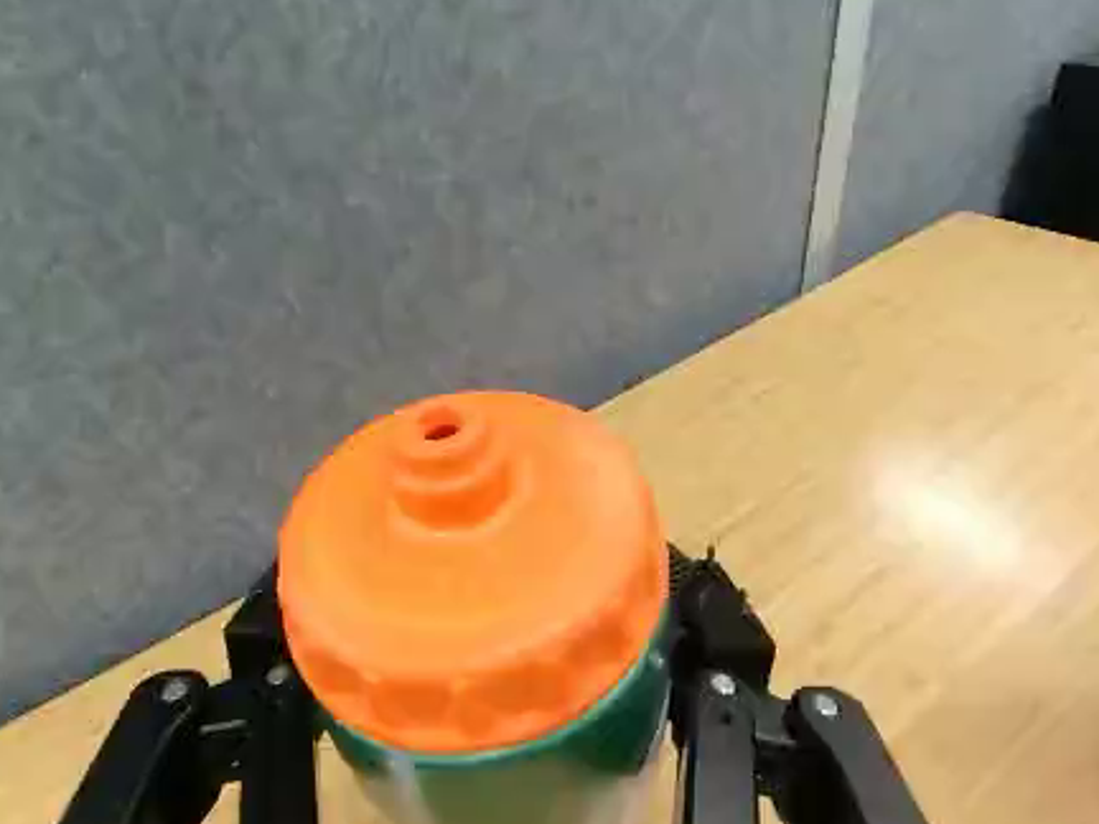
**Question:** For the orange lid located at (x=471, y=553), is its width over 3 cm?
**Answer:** Yes

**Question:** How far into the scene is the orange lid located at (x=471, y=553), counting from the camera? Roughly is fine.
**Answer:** 0.09 m

